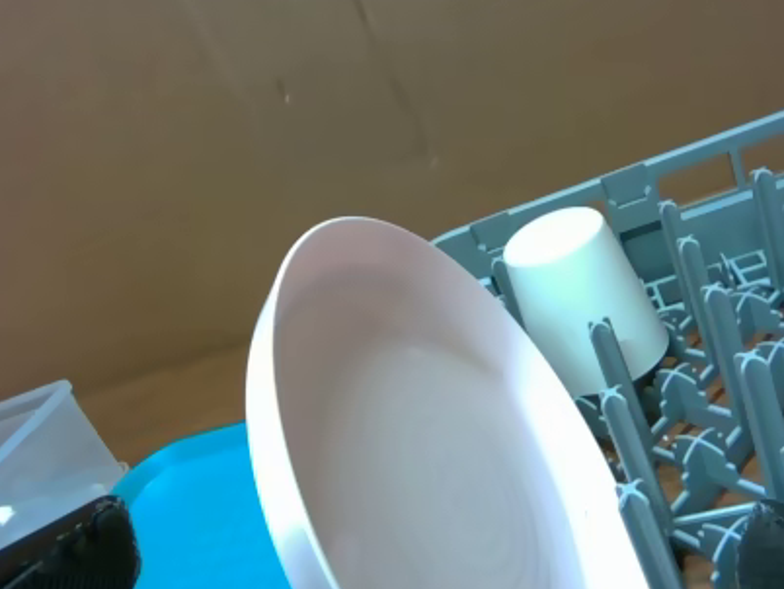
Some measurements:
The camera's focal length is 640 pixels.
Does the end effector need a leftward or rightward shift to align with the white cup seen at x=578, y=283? right
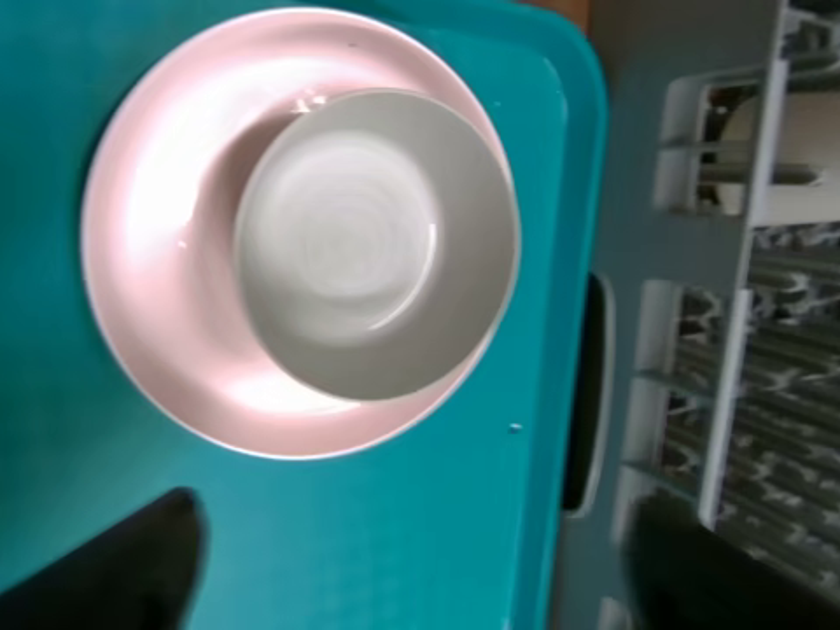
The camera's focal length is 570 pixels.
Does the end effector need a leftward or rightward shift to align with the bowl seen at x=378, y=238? left
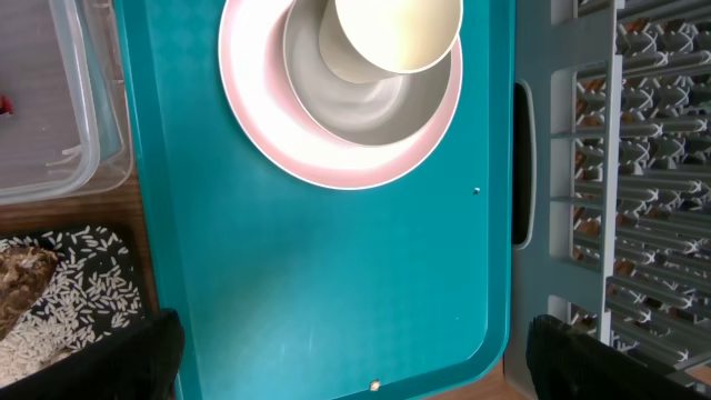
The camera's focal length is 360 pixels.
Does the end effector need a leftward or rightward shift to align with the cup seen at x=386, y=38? right
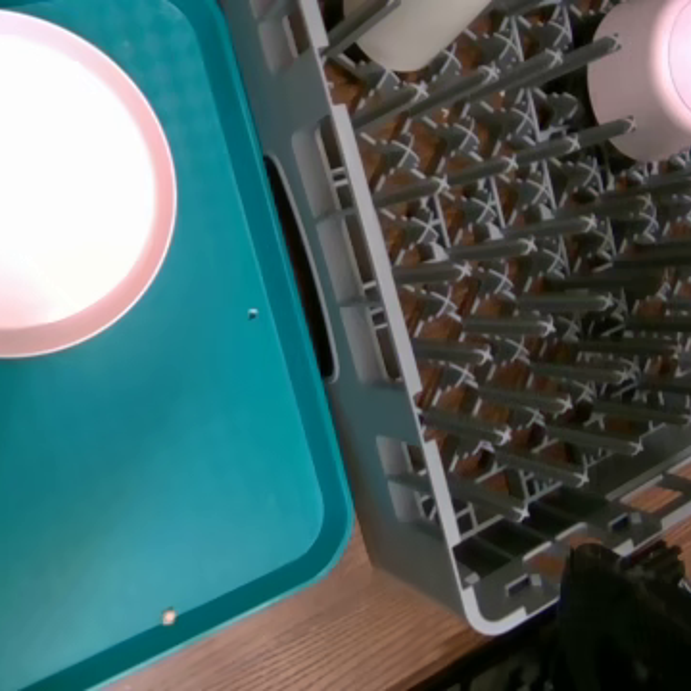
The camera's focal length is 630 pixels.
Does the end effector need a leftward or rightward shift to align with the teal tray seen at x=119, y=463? left
